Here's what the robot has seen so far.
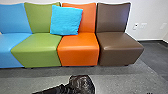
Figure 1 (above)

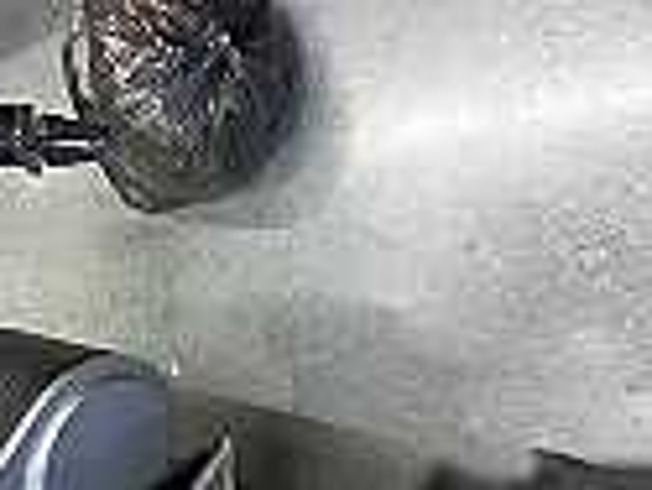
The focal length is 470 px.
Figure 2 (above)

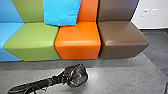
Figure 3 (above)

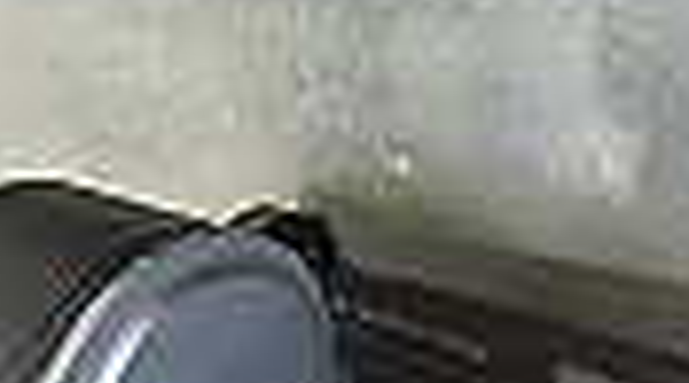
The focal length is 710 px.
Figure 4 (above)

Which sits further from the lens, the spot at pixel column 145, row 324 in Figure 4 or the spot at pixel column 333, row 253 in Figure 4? the spot at pixel column 333, row 253 in Figure 4
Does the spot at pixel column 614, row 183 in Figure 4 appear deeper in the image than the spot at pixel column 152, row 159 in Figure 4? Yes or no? no
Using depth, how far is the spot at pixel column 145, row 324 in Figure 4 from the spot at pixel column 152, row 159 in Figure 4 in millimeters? 791 mm
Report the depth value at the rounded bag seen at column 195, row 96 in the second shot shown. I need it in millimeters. 456 mm
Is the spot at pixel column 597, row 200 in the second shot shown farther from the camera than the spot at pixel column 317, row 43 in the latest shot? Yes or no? no
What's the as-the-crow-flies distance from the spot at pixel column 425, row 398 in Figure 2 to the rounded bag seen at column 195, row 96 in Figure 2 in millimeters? 376 mm
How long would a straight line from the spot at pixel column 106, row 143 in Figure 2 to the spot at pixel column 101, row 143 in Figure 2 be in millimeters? 15 mm
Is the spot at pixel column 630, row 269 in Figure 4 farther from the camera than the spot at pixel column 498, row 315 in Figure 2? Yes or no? yes
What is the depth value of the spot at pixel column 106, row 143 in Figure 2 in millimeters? 548 mm
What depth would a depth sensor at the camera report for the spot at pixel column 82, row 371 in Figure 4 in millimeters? 262 mm
